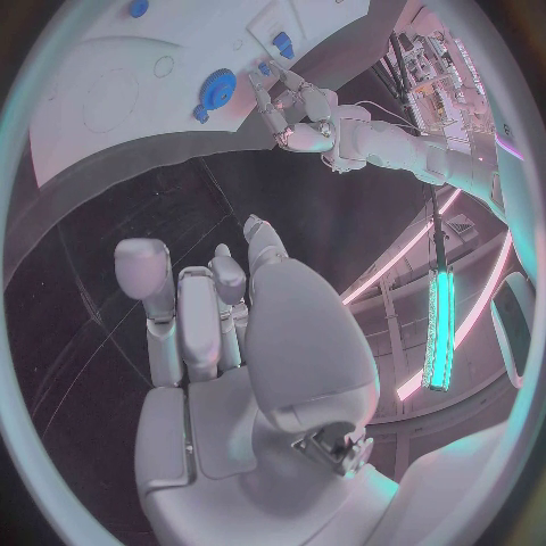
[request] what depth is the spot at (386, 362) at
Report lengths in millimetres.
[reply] 1758 millimetres
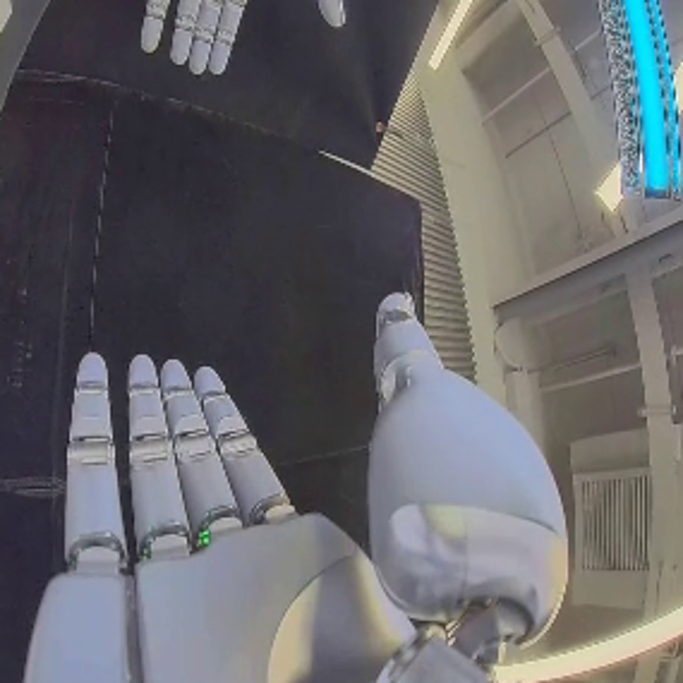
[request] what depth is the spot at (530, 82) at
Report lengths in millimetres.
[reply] 1915 millimetres
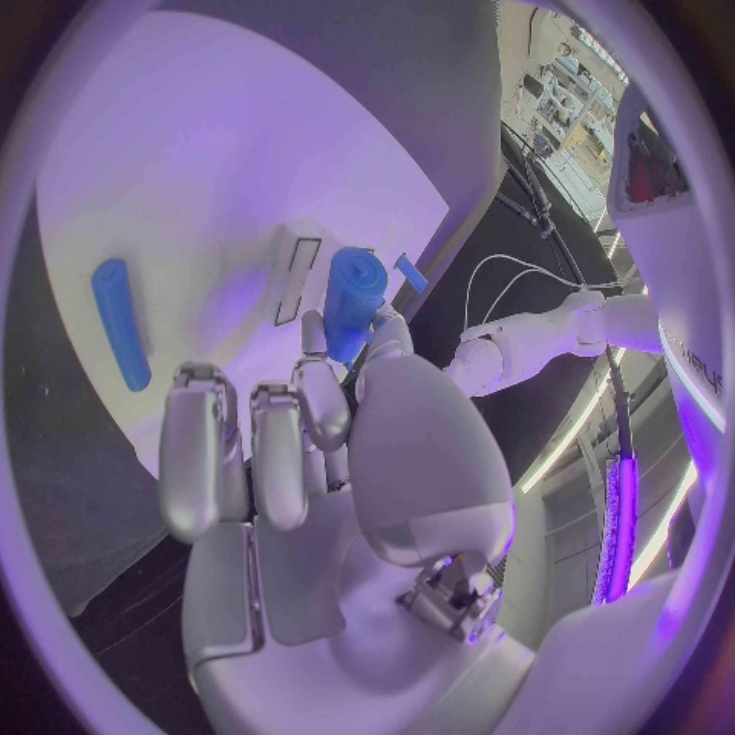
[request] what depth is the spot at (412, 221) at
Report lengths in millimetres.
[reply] 208 millimetres
